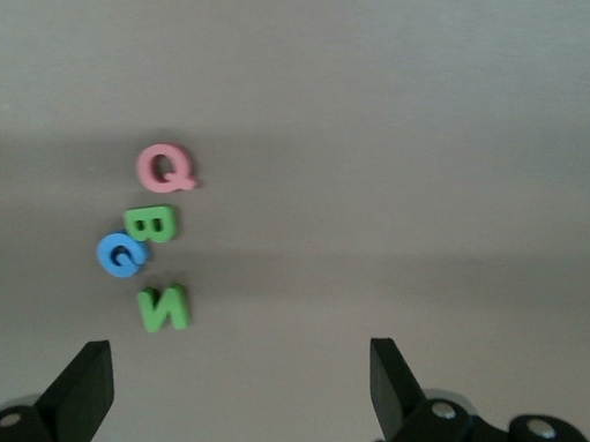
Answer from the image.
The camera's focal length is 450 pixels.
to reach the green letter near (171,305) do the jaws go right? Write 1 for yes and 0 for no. 0
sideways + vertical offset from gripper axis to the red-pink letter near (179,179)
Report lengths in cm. You'd move 4.6 centimeters left and 5.0 centimeters up.
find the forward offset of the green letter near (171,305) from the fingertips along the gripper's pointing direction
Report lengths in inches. 5.3 inches in the pointing direction.
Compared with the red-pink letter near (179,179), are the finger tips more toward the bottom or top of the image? The finger tips are nearer the bottom of the image than the red-pink letter near (179,179).
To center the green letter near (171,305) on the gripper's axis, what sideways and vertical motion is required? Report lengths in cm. Move 5.5 centimeters left and 3.7 centimeters down.
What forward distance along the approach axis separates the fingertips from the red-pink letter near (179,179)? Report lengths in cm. Around 12.6 centimeters to go.
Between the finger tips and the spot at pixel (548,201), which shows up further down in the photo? The finger tips are further down in the photo.
